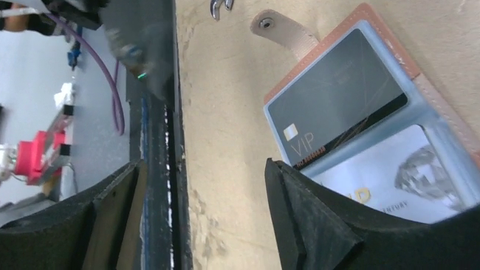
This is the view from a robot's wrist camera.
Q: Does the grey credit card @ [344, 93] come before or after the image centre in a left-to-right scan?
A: after
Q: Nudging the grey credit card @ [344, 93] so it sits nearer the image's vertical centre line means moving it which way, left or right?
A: left
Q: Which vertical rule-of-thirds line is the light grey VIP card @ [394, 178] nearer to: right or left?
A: right
